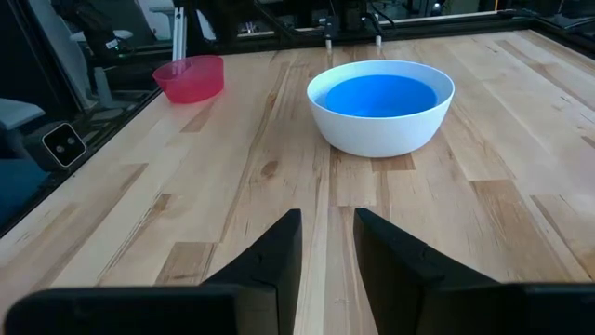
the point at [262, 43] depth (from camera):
692 millimetres
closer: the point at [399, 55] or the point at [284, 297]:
the point at [284, 297]
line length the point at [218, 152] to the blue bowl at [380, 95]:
218 millimetres
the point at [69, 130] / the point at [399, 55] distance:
555 millimetres
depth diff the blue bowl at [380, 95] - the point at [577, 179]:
112 millimetres
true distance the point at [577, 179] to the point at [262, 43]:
617 millimetres
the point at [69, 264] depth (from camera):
257 millimetres
